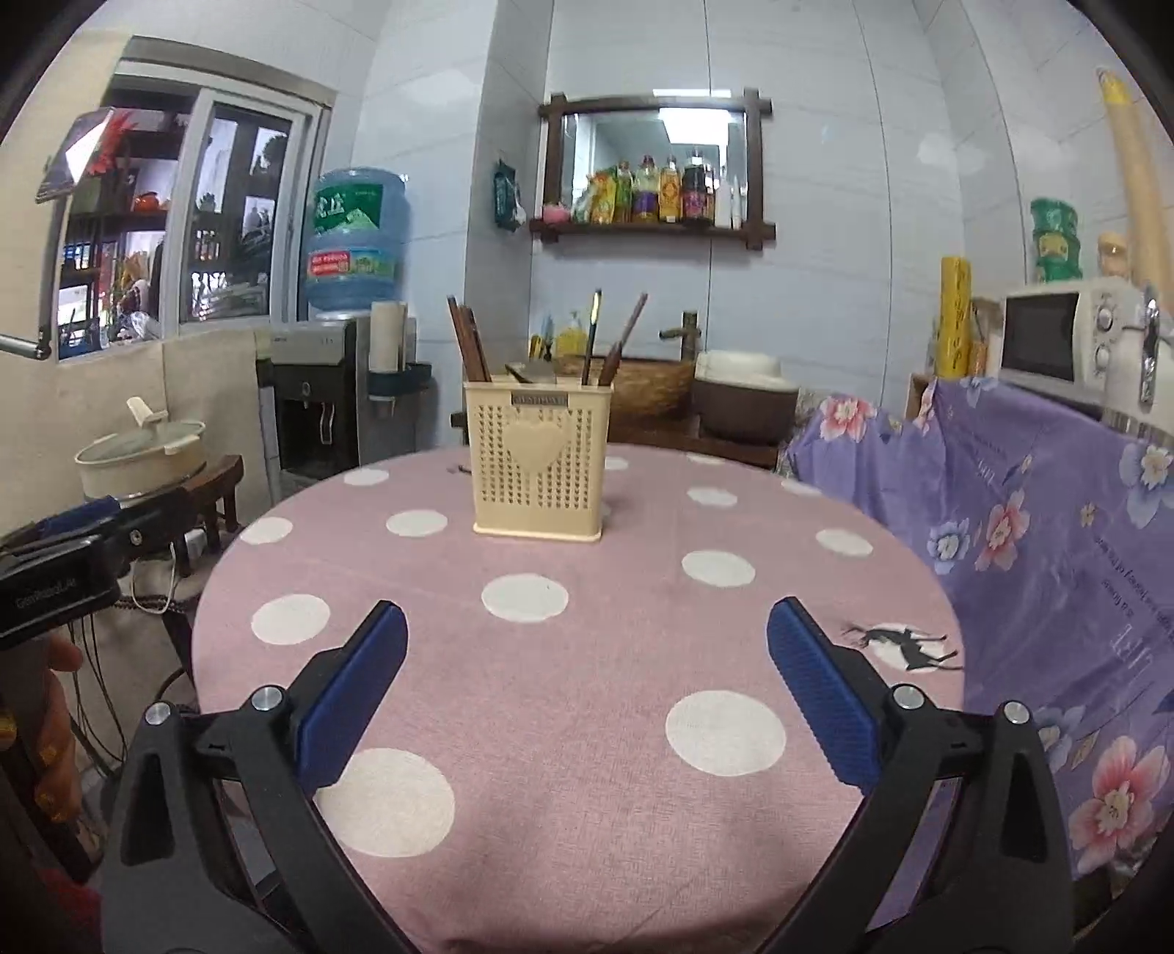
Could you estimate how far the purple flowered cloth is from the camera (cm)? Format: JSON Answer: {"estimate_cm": 82}
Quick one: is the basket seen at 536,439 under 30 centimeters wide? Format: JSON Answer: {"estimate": true}
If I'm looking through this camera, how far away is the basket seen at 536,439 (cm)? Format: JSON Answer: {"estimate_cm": 43}
